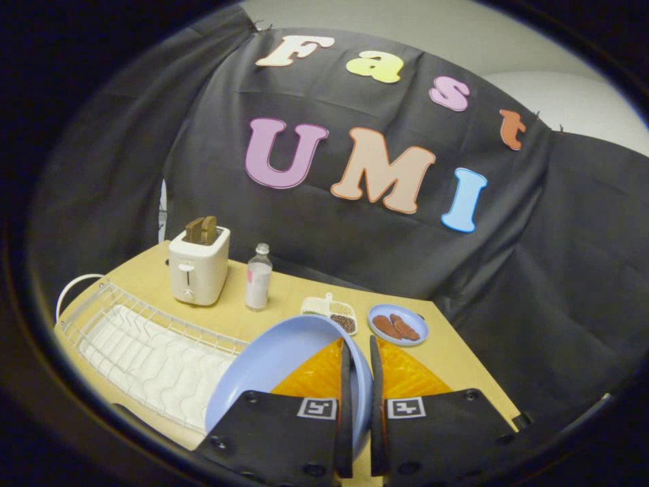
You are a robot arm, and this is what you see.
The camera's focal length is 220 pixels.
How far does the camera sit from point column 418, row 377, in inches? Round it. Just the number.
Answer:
3
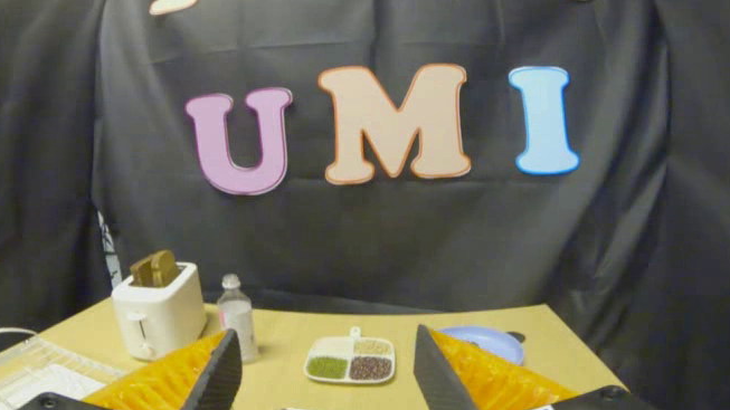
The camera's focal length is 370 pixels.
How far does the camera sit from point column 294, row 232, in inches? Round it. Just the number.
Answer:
35
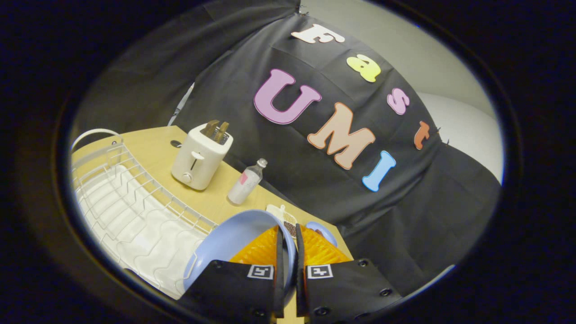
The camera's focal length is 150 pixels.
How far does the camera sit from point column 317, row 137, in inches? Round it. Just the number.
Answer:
30
